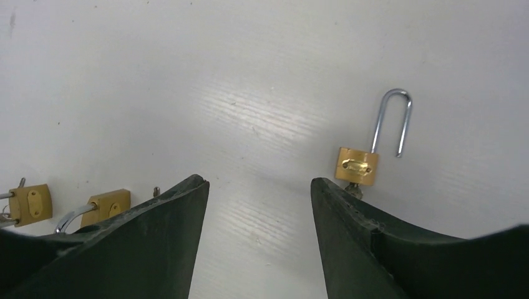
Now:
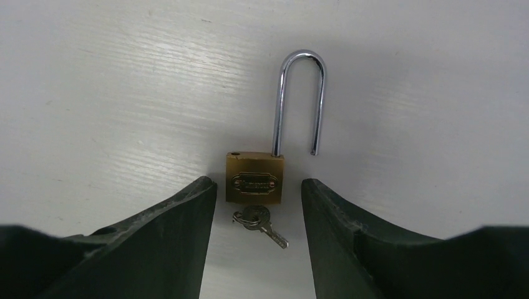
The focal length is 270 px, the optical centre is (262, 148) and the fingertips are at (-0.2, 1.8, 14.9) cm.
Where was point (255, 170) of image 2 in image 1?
[358, 159]
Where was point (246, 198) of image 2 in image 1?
[351, 176]
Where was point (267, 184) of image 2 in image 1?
[365, 169]
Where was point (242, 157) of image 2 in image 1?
[351, 150]
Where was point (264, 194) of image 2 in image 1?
[363, 175]
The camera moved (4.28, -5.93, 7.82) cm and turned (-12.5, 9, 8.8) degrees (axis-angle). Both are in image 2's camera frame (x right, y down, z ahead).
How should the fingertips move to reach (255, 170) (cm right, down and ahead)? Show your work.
Match in image 1: (358, 159)
Lens distortion: small
With the camera's turn undone = (358, 159) rotated by (12.5, -9, -8.8) degrees = (310, 89)
Disparity in y = 89 − 170 = -81 px
Pixels from centre = 89 − 148 = -59 px
Depth = (focal length × move down − pixels from centre × move ahead) ÷ disparity = (270 × (-5.93) − (-59) × 7.82) ÷ (-81) = (-1601.1 − (-461.38)) ÷ (-81) = -1139.72 ÷ (-81) = 14.1 cm
Right of the camera = (x − centre x) × depth ÷ focal length = (255 − 262) × 14.1 ÷ 270 = -0.4 cm
Down from the camera = (y − centre y) × depth ÷ focal length = (170 − 148) × 14.1 ÷ 270 = 1.1 cm
From the fingertips = (right, down, depth) − fingertips = (-0.4, 1.1, 14.1) − (-0.2, 1.8, 14.9) = (-0.2, -0.7, -0.8) cm
Would closing now pinch that exact spot? maybe
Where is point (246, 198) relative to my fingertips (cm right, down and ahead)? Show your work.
Match in image 1: (351, 176)
Lens distortion: small
With the camera's turn undone = (351, 176) rotated by (12.5, -9, -8.8) degrees = (305, 107)
Disparity in y = 107 − 198 = -91 px
Pixels from centre = 107 − 148 = -41 px
Depth = (focal length × move down − pixels from centre × move ahead) ÷ disparity = (270 × (-5.93) − (-41) × 7.82) ÷ (-91) = (-1601.1 − (-320.62)) ÷ (-91) = -1280.48 ÷ (-91) = 14.1 cm
Right of the camera = (x − centre x) × depth ÷ focal length = (246 − 262) × 14.1 ÷ 270 = -0.8 cm
Down from the camera = (y − centre y) × depth ÷ focal length = (198 − 148) × 14.1 ÷ 270 = 2.6 cm
From the fingertips = (right, down, depth) − fingertips = (-0.8, 2.6, 14.1) − (-0.2, 1.8, 14.9) = (-0.6, 0.8, -0.8) cm
Would closing now pinch that exact spot? yes
